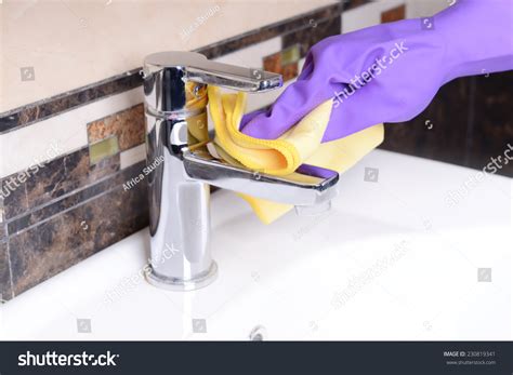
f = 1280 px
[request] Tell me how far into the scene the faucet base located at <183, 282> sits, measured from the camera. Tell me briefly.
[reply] It's roughly 95.7cm from the lens.
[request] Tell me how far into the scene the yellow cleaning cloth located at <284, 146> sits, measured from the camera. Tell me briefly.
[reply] It's roughly 88.4cm from the lens.
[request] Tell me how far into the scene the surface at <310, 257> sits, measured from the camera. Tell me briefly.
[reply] It's roughly 102.1cm from the lens.
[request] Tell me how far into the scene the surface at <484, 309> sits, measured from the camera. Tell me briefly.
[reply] It's roughly 99.6cm from the lens.
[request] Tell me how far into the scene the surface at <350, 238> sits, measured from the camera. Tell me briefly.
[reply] It's roughly 104.8cm from the lens.
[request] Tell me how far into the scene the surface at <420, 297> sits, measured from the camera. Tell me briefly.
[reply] It's roughly 99.0cm from the lens.
